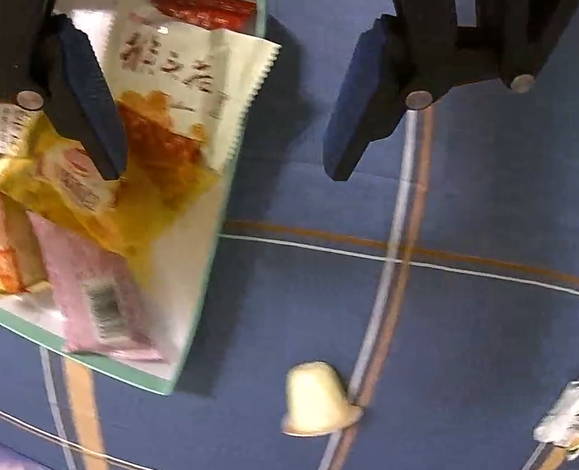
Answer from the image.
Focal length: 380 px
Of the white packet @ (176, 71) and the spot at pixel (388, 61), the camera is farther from the white packet @ (176, 71).
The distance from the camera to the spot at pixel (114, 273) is 19 centimetres.
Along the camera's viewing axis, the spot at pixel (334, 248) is 21 centimetres out.
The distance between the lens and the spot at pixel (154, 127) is 16 centimetres.
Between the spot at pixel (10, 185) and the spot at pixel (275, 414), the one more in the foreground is the spot at pixel (10, 185).
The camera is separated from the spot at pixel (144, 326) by 21 centimetres.
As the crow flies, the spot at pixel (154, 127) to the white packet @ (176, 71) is 3 centimetres.
